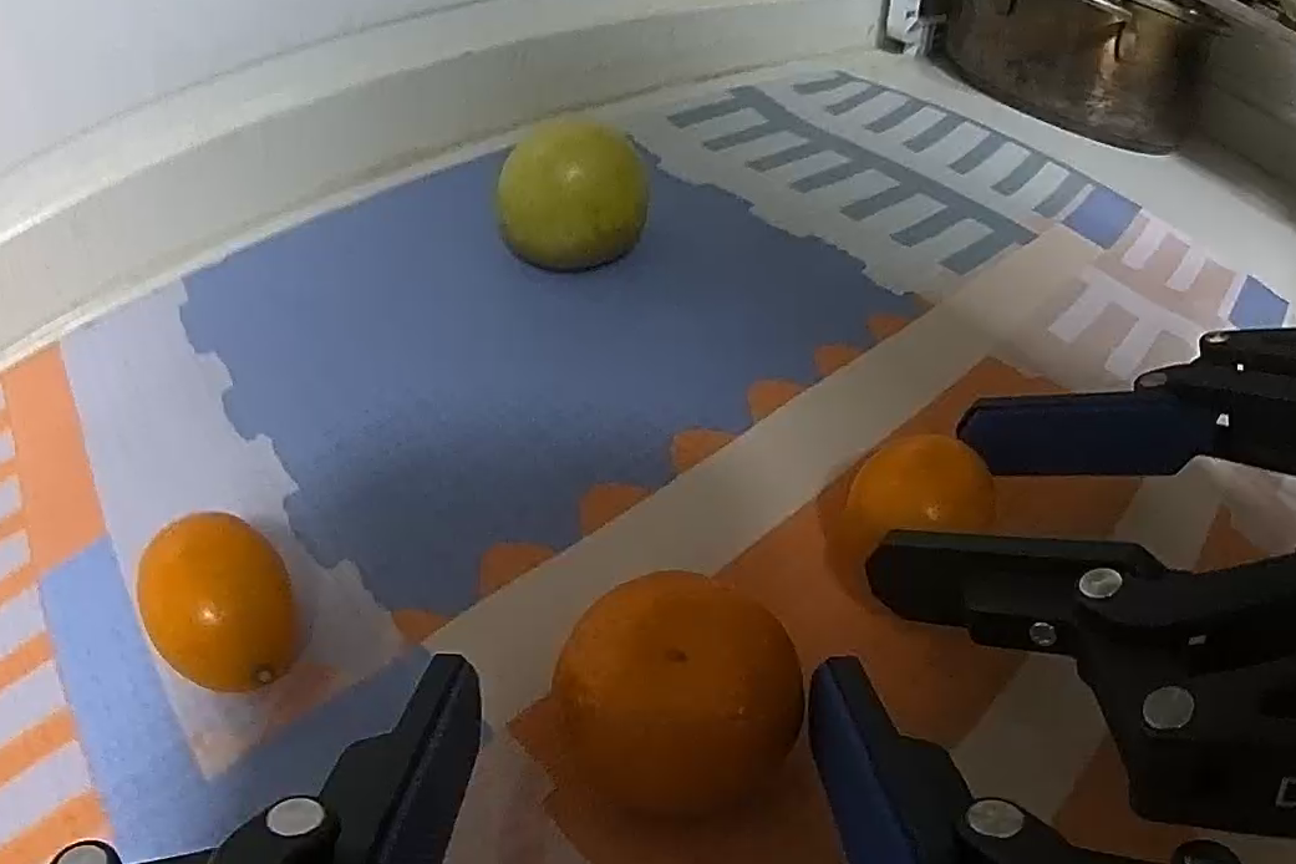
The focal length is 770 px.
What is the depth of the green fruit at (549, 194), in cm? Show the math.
Actual span ≈ 4.8 cm
Opposite edges: (494, 194), (650, 194)
Span in the image = 650 - 494 = 156 px
Depth = focal length × actual span / span in the image = 770 × 4.8 / 156 = 23.7 cm
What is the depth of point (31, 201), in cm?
19.7
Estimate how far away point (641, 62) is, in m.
0.347
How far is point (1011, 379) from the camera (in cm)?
20.9
